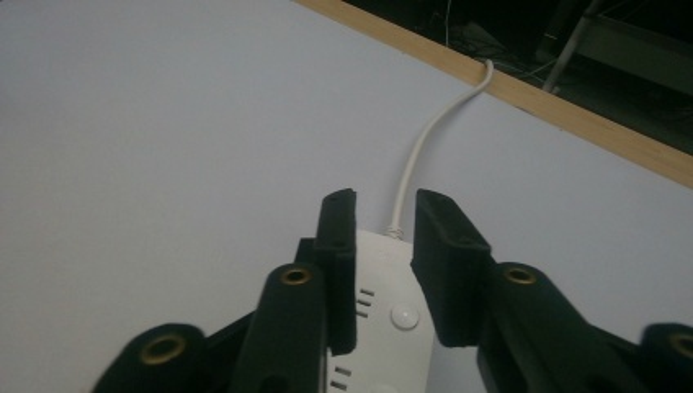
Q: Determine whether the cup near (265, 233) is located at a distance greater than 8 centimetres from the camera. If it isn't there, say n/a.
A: n/a
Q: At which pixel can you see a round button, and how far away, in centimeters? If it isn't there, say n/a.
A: (401, 315), 18.3 centimetres
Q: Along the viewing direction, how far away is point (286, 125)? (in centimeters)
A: 32.6
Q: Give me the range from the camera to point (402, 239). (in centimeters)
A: 23.1
